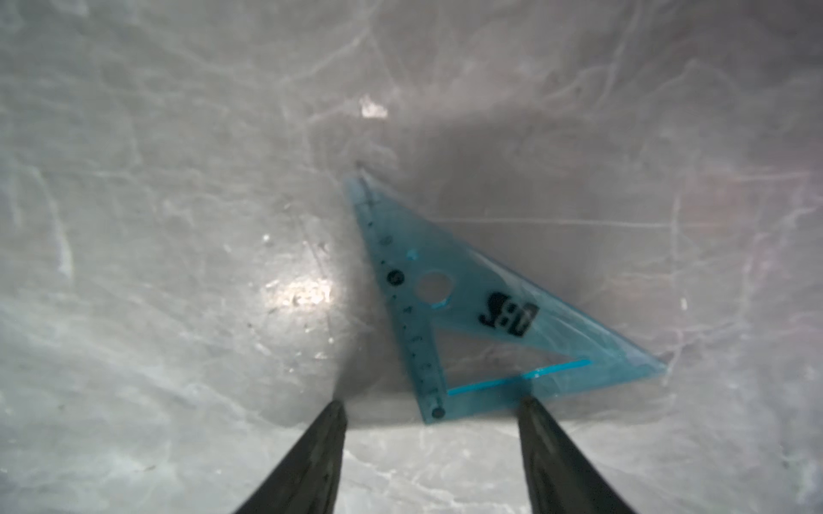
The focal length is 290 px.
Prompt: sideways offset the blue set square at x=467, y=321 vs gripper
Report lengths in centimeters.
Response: right by 1.1 cm

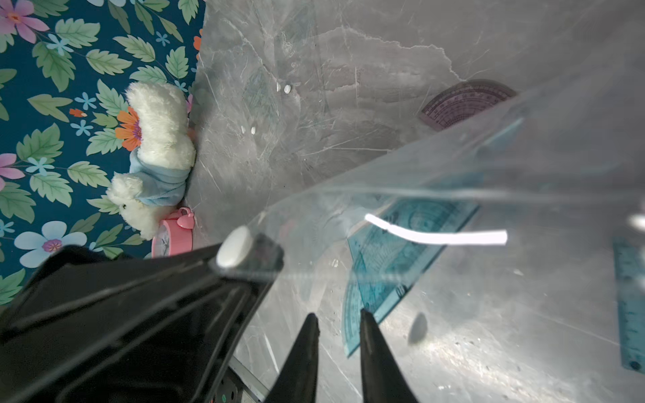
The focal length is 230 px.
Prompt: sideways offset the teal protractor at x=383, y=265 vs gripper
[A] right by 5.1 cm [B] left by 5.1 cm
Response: A

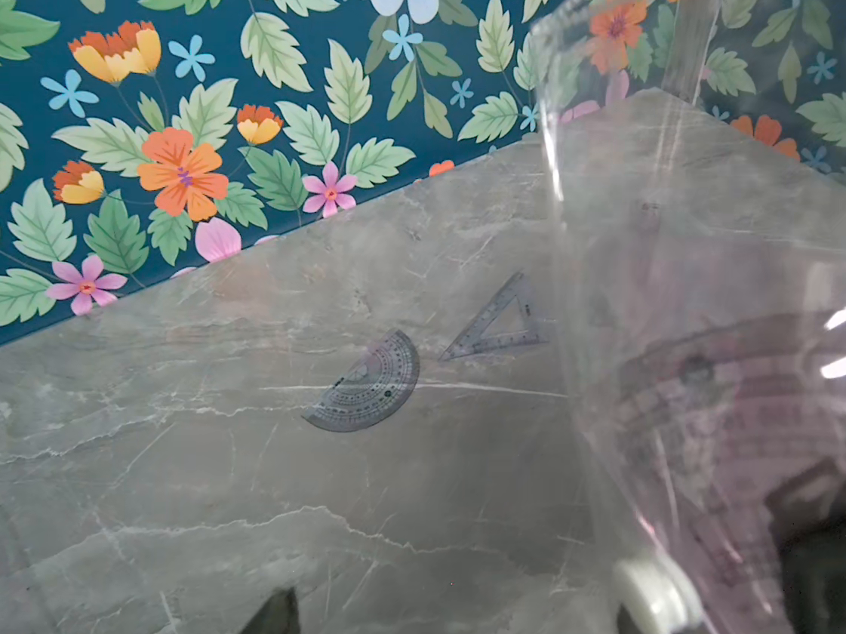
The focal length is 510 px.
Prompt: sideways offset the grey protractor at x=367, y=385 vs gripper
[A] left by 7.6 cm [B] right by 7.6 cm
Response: A

